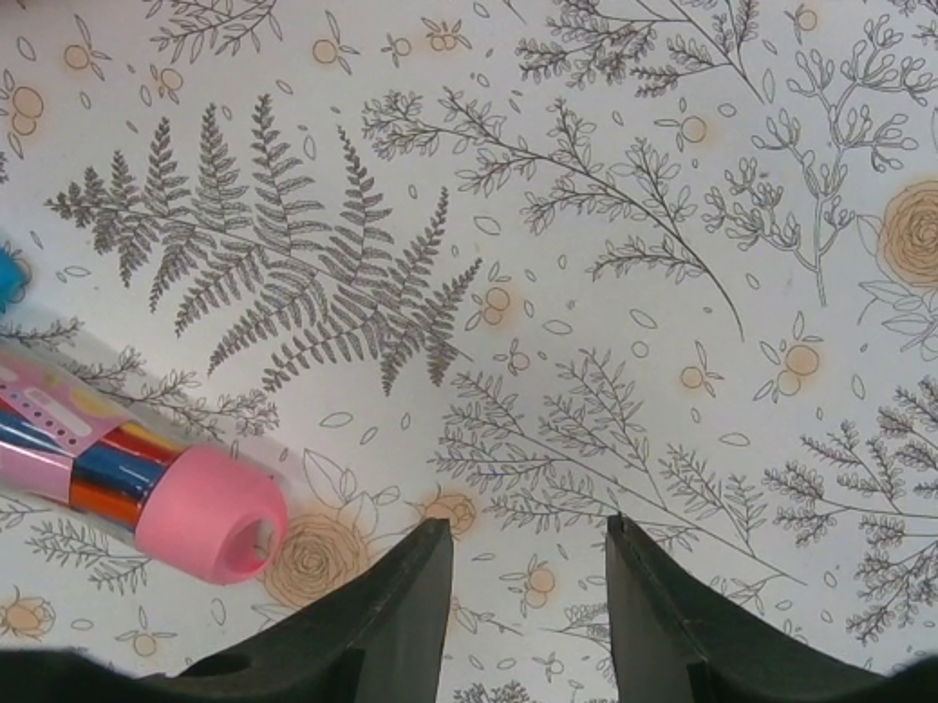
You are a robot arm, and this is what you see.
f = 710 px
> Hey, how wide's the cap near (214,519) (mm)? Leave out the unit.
45
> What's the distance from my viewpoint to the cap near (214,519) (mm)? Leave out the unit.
234
